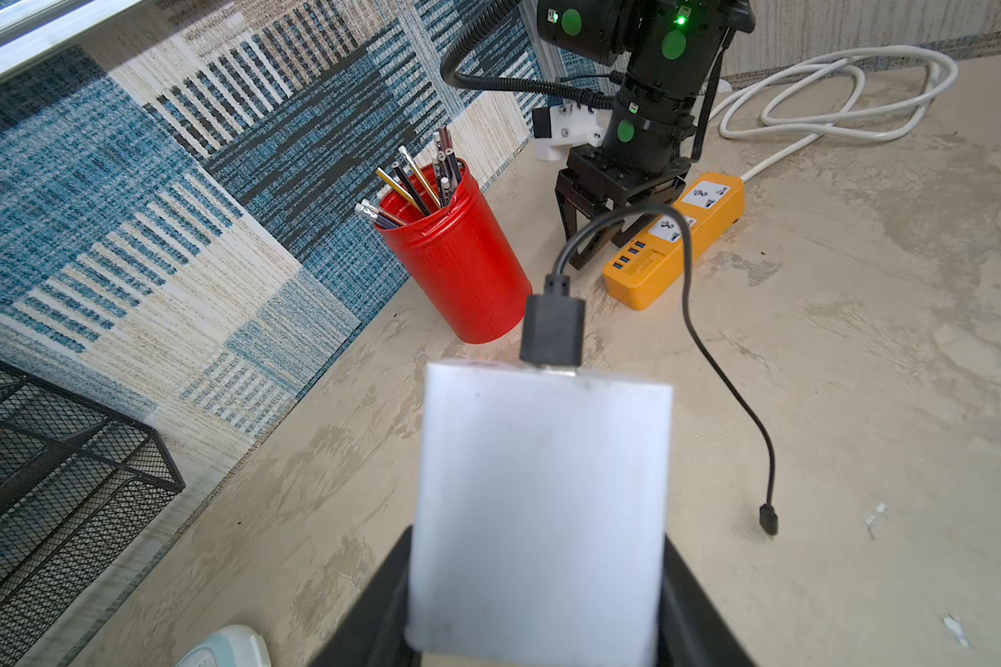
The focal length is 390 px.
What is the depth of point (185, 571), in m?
0.402
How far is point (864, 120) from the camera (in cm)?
40.3
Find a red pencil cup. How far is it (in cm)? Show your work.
Position in the image: (451, 248)
Edges: (415, 279), (503, 233)
Size in pixels = sqrt((503 - 415)**2 + (279 - 233)**2) = 99 px
True size ~ 9.6 cm
Distance from the camera = focal length * true size / size in pixels = 390 * 9.6 / 99 = 37.8 cm
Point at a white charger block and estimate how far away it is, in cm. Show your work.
Position in the image: (544, 464)
Edges: (417, 506), (663, 528)
Size in pixels = sqrt((663 - 417)**2 + (528 - 506)**2) = 247 px
True size ~ 4.3 cm
Distance from the camera = focal length * true size / size in pixels = 390 * 4.3 / 247 = 6.8 cm
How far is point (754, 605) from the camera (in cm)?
21.1
